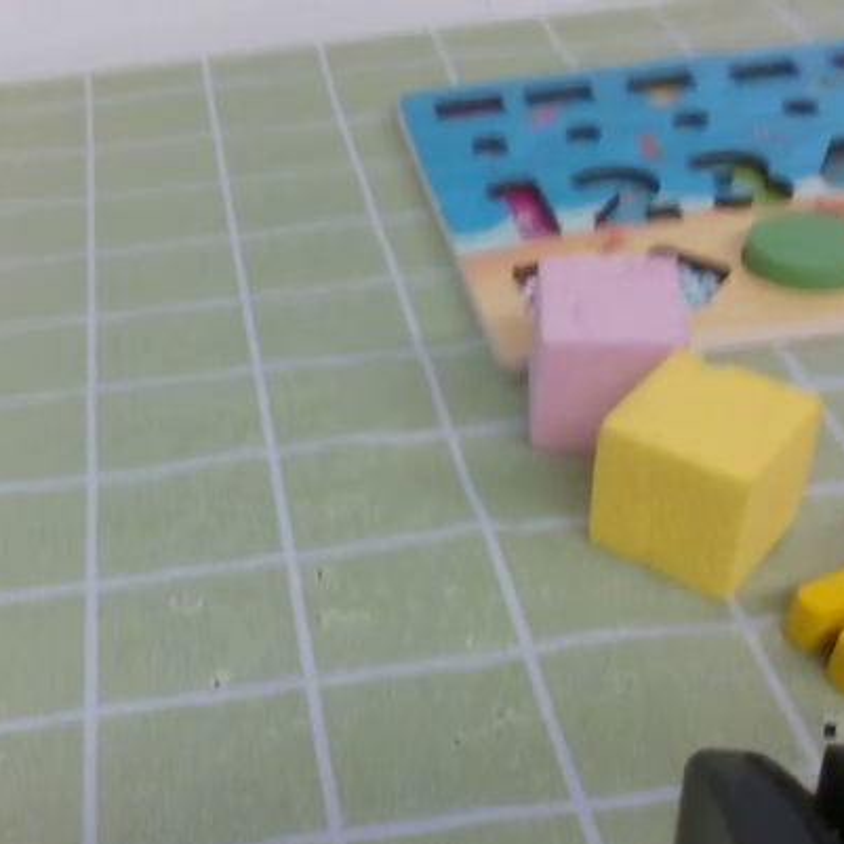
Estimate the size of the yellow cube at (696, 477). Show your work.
Real size ≈ 5.2 cm
Opposite edges: (660, 574), (737, 367)
Size in pixels = √((737 − 660)² + (574 − 367)²) = 221 px
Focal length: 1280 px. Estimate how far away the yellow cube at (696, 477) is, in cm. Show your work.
Depth = focal length × real size ÷ size in pixels = 1280 × 5.2 ÷ 221 = 30.1 cm
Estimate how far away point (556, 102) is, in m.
0.49
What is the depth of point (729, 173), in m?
0.44
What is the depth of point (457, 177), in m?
0.45
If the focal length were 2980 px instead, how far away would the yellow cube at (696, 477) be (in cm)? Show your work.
Depth = focal length × real size ÷ size in pixels = 2980 × 5.2 ÷ 221 = 70.1 cm
